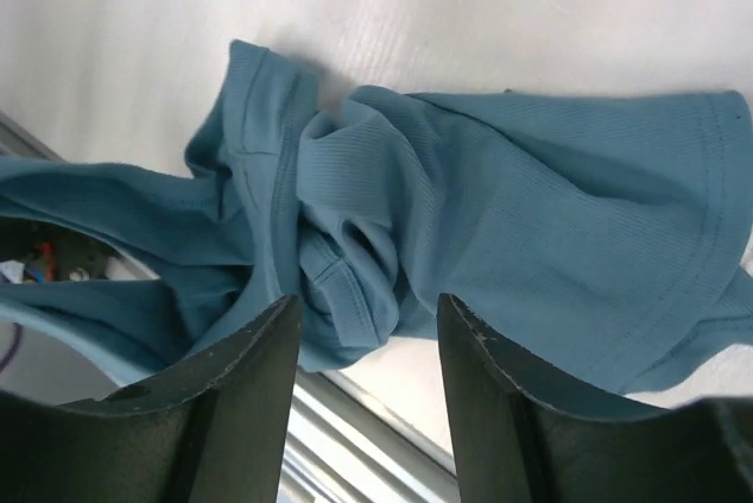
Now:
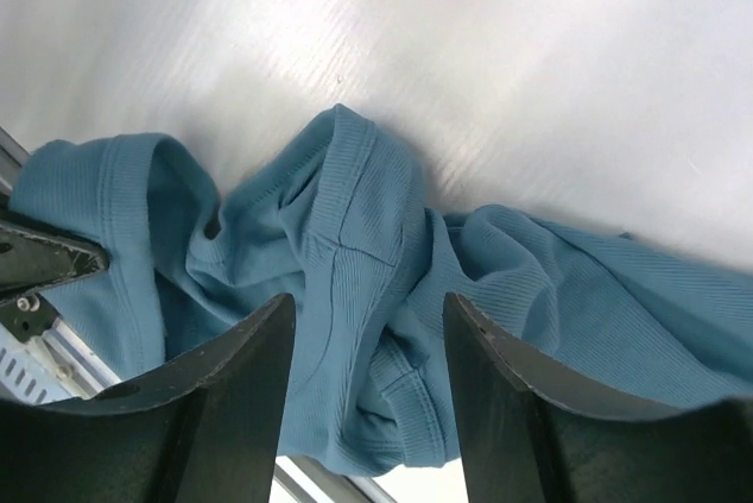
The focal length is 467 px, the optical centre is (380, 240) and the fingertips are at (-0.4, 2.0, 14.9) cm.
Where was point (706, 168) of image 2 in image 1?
[571, 6]
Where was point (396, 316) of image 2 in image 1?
[306, 206]
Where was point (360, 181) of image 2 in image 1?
[250, 94]
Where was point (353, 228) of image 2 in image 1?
[252, 136]
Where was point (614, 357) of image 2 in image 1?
[513, 209]
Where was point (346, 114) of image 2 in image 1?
[237, 46]
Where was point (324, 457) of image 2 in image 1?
[300, 358]
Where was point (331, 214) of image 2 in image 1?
[236, 129]
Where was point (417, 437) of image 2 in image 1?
[351, 317]
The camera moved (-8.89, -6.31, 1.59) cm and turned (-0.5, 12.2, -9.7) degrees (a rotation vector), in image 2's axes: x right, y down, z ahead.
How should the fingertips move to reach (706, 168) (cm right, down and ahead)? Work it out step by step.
Same point in image 1: (571, 6)
Lens distortion: small
Without the rotation = (571, 6) rotated by (0.5, -12.2, 9.7) degrees = (497, 42)
Disparity in x = 497 - 706 = -209 px
Pixels from centre = 497 - 380 = 117 px
Depth = (focal length * move right - pixels from centre * move ahead) / disparity = (467 * (-8.89) - 117 * 1.59) / (-209) = (-4151.63 - 186.03) / (-209) = -4337.66 / (-209) = 20.8 cm
Right of the camera ≈ 14.7 cm
Down from the camera ≈ -3.3 cm
Offset = (right, down, depth) - fingertips = (14.7, -3.3, 20.8) - (-0.4, 2.0, 14.9) = (15.1, -5.3, 5.9) cm
Between the fingers? no
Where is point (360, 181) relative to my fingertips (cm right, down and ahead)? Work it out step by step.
Same point in image 1: (250, 94)
Lens distortion: small
Without the rotation = (250, 94) rotated by (0.5, -12.2, 9.7) degrees = (165, 47)
Disparity in x = 165 - 360 = -195 px
Pixels from centre = 165 - 380 = -215 px
Depth = (focal length * move right - pixels from centre * move ahead) / disparity = (467 * (-8.89) - (-215) * 1.59) / (-195) = (-4151.63 - (-341.85)) / (-195) = -3809.78 / (-195) = 19.5 cm
Right of the camera = (x - centre x) * depth / focal length = (360 - 380) * 19.5 / 467 = -0.8 cm
Down from the camera = (y - centre y) * depth / focal length = (181 - 240) * 19.5 / 467 = -2.5 cm
Offset = (right, down, depth) - fingertips = (-0.8, -2.5, 19.5) - (-0.4, 2.0, 14.9) = (-0.4, -4.5, 4.6) cm
Between the fingers? no
